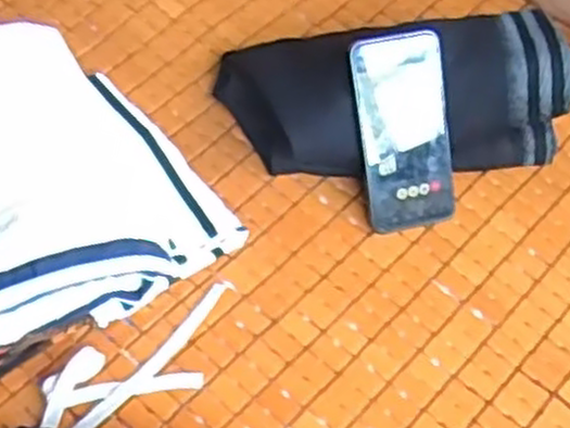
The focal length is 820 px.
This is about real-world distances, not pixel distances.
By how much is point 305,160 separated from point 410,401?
0.735ft

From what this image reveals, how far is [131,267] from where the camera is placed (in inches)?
24.31

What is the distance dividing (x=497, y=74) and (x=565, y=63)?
56 mm

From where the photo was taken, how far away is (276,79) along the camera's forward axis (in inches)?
27.84

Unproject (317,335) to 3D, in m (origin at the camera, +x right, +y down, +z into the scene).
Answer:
(0.027, 0.100, 0.675)

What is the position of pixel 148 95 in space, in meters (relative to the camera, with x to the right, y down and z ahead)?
(-0.132, -0.115, 0.835)

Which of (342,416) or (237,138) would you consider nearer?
(342,416)

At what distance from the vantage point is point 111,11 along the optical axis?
0.897 metres

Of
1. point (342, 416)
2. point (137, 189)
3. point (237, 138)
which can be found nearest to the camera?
point (342, 416)

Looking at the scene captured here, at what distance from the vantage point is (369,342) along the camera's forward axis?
669mm

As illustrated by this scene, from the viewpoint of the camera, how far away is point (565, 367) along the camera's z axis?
65.5cm

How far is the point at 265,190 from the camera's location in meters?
0.767

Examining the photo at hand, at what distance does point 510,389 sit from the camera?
2.111 ft

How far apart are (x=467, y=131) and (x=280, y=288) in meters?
0.213

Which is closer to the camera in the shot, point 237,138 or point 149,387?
point 149,387

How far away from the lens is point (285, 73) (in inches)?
27.81

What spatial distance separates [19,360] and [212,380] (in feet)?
0.494

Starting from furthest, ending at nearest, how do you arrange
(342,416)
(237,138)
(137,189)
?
(237,138), (137,189), (342,416)

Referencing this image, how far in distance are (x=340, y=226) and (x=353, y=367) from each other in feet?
0.458

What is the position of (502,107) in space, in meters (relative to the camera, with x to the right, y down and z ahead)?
(0.187, -0.092, 0.704)

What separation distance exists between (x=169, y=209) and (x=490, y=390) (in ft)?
1.001

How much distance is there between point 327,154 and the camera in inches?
27.83
